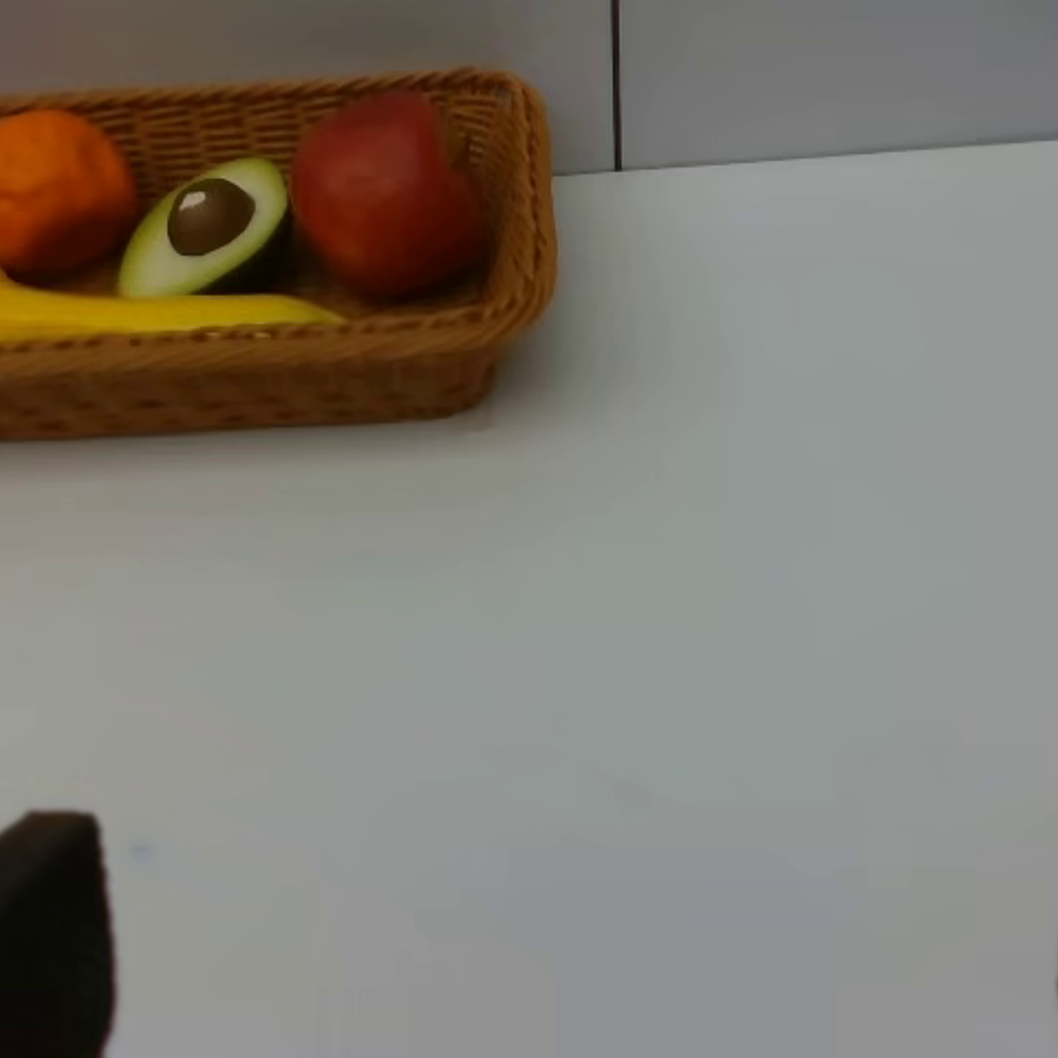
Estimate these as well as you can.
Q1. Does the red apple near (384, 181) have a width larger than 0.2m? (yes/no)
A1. No.

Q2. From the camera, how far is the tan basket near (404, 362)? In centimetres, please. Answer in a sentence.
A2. Along the camera's viewing axis, the tan basket near (404, 362) is 49.1cm out.

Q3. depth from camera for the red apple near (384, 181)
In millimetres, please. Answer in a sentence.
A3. From where the picture was taken, the red apple near (384, 181) is about 531mm away.

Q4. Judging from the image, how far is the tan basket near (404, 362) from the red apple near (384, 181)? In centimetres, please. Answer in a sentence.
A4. The actual distance between the tan basket near (404, 362) and the red apple near (384, 181) is close to 8.7cm.

